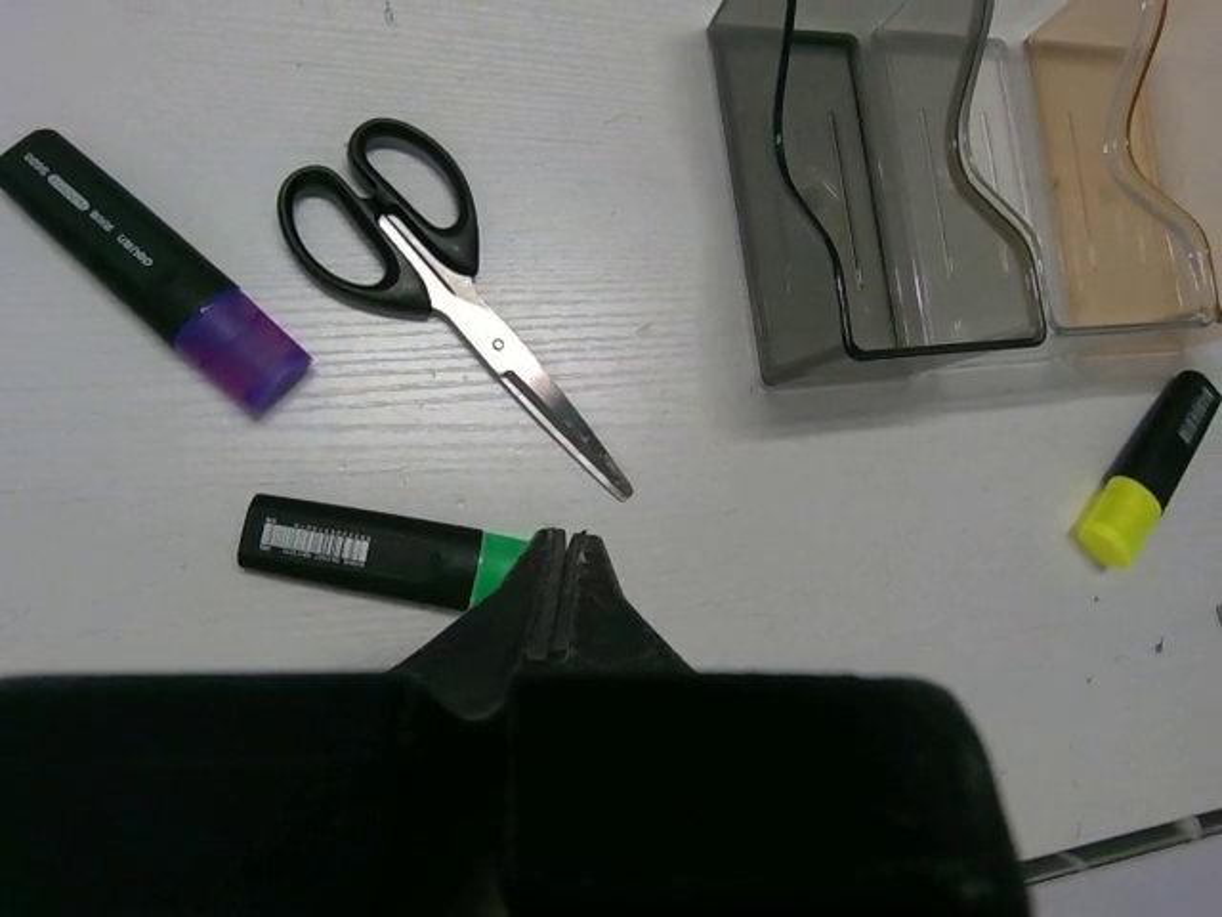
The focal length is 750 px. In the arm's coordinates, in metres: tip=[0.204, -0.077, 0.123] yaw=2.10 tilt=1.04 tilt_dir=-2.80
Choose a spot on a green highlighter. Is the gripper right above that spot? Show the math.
Green highlighter: pixel (373, 551)
Going straight down, the gripper lands at: (489, 555)
Gap right in the image ~ -0.037 m
Gap up in the image ~ 0.001 m
Image right, in the arm's axes = (cos(yaw), sin(yaw)) = (cos(2.10), sin(2.10)) = (-0.505, 0.863)
Image up, in the arm's axes = (-sin(yaw), cos(yaw)) = (-0.863, -0.505)
Move = gap right * image right + gap up * image up = -0.037 * (-0.505, 0.863) + 0.001 * (-0.863, -0.505) = (0.018, -0.032) m
New position = tip + move = (0.204, -0.077) + (0.018, -0.032) = (0.222, -0.109) m
Length of the move = sqrt(0.018**2 + (-0.032)**2) = 0.037 m
Lined up (within 0.02 m)? 0.037 >= 0.02, so no
